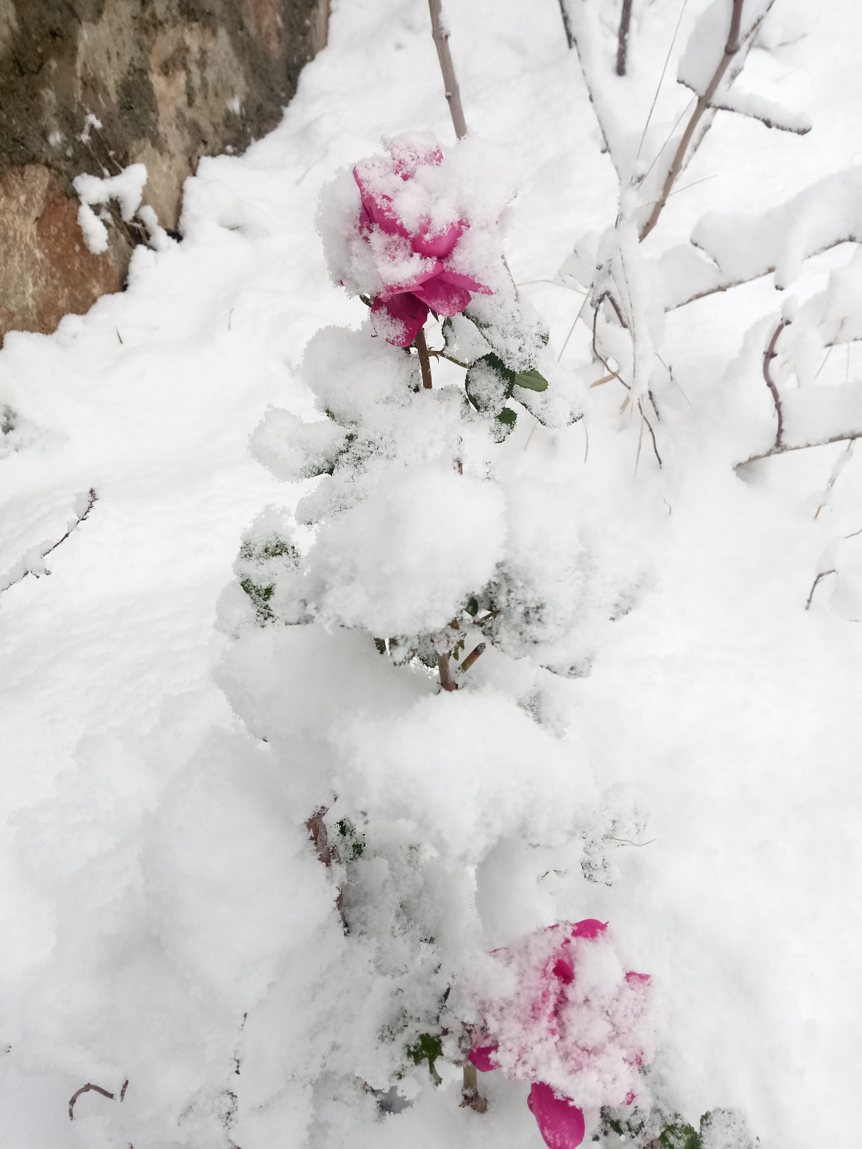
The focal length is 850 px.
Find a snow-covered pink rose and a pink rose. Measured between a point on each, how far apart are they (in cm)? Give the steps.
Snow-covered pink rose: pixel (413, 233), depth: about 33.1 cm
Pink rose: pixel (411, 242), depth: about 33.4 cm
Gap across the image: about 0.3 cm
Depth gap = 33.4 - 33.1 = 0.3 cm
Total distance = sqrt(gap across the image^2 + depth gap^2) = sqrt(0.3^2 + 0.3^2) = 0.4 cm
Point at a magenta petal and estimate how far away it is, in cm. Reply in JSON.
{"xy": [381, 210], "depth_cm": 33.3}
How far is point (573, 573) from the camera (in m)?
0.346
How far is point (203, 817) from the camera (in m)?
0.422
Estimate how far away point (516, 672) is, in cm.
44.0
